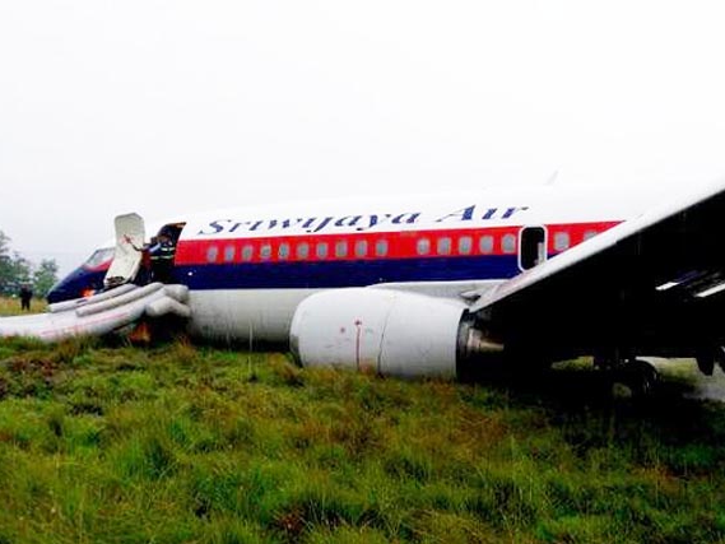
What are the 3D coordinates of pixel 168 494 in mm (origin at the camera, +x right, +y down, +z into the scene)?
(-1113, 1281, 4132)

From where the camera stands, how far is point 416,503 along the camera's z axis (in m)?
4.23

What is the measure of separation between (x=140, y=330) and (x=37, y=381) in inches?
171

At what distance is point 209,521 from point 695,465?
147 inches

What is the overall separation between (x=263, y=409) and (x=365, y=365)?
6.59ft

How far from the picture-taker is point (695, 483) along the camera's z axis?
4.92m

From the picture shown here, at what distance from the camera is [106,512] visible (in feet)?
12.2

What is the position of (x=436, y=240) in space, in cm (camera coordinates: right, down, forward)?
(108, -46, 1050)

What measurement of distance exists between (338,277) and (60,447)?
6495mm

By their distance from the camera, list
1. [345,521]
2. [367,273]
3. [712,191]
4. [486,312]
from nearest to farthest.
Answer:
[345,521], [712,191], [486,312], [367,273]

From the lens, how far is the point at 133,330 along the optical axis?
12243 millimetres

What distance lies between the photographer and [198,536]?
352 cm

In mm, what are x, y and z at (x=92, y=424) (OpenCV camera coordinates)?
(-2191, 1240, 5826)

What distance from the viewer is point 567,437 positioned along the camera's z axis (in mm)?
6249

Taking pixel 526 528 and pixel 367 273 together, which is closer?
pixel 526 528

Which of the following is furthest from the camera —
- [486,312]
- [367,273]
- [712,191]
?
[367,273]

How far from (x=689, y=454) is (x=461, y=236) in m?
5.10

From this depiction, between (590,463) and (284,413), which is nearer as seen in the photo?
(590,463)

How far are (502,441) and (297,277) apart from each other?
6.35m

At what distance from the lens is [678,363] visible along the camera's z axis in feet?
47.4

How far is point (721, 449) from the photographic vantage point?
234 inches

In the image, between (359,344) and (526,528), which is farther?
(359,344)

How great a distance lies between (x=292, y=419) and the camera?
20.8 feet
